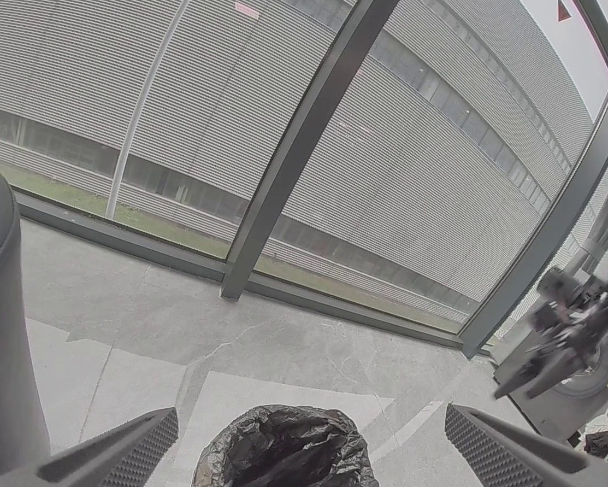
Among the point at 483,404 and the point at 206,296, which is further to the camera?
the point at 483,404

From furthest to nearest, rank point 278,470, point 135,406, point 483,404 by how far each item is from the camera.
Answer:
point 483,404
point 135,406
point 278,470

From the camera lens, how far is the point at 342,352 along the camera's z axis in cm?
99.8

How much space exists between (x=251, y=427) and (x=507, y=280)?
169.3 centimetres

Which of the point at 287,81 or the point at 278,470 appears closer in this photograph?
the point at 278,470

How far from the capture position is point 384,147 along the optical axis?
0.975 metres

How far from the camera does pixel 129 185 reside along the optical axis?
85.8cm

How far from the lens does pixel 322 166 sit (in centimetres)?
95.8

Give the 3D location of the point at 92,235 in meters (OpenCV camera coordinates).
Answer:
(-0.710, -0.040, 0.819)

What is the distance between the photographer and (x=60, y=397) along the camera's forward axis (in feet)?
1.308

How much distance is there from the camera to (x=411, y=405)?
2.941 ft

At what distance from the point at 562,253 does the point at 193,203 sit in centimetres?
200.0

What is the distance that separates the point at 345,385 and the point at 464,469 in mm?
518

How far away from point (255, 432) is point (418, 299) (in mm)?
1228

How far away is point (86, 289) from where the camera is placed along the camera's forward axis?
0.659 m

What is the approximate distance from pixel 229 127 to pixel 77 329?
718 mm

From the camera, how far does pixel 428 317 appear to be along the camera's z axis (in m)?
1.459

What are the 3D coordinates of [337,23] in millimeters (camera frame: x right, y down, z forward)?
(103, -709, 786)

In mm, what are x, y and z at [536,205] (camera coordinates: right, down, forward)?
(1285, -235, 1292)

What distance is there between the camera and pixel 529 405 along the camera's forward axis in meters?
1.156

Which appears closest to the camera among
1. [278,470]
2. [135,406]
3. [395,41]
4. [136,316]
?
[278,470]

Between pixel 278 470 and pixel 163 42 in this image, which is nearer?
pixel 278 470

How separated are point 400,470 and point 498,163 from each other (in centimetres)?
127.6
